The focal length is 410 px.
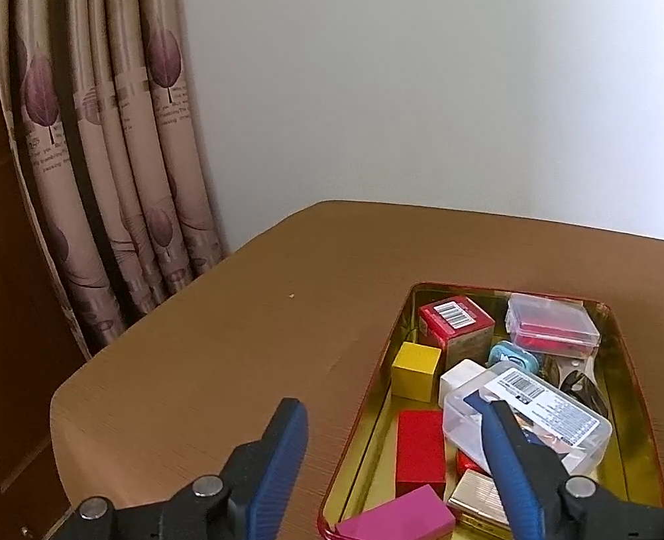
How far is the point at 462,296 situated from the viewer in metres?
0.328

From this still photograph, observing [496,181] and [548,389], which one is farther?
[496,181]

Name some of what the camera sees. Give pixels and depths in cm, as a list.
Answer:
- table (268, 317): 42.7 cm

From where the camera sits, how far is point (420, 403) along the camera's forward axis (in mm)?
284

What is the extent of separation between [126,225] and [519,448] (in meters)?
0.829

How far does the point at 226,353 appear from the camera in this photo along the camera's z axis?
0.379 m

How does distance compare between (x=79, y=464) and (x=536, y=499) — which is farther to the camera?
(x=79, y=464)

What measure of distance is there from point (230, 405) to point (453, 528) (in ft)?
0.662

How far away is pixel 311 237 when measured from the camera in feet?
1.973

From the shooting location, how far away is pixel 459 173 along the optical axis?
24.36 inches

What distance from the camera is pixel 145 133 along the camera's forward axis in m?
0.749

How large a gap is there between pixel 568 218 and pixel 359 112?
38.3 cm

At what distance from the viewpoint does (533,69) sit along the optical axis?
485 millimetres

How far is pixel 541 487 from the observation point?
0.226 ft

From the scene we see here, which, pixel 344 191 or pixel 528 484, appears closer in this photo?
pixel 528 484

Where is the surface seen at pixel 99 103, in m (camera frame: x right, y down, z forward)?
(-0.464, -0.324, 0.660)

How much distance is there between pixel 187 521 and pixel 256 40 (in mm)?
799

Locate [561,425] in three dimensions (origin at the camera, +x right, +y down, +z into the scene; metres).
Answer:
(0.123, 0.085, 0.184)
